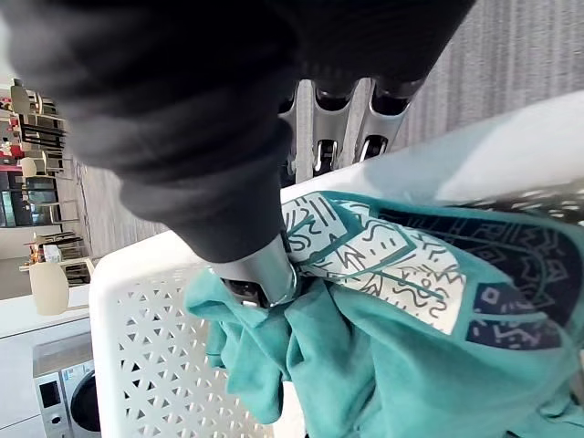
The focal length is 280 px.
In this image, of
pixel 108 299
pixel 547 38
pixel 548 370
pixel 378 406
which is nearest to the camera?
pixel 548 370

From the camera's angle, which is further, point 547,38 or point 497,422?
point 547,38

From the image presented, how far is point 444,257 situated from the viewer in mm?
84

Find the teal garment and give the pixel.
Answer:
[383,364]

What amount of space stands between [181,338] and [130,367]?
0.116ft

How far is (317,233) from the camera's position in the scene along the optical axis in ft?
0.306

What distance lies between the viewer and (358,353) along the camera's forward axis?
10.2 centimetres

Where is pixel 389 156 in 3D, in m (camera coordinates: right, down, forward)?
(0.037, -0.025, 0.096)

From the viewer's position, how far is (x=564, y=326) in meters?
0.084

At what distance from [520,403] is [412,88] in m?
0.110

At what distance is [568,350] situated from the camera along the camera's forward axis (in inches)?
3.06

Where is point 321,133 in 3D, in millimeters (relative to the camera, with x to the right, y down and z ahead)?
(20, -50, 145)

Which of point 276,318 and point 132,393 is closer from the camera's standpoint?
point 276,318

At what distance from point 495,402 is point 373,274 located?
55 mm

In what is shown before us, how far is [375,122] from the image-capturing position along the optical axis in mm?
124

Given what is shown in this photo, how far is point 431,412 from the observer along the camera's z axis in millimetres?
86

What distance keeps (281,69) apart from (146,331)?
197 millimetres

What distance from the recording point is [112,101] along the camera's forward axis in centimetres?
4.1
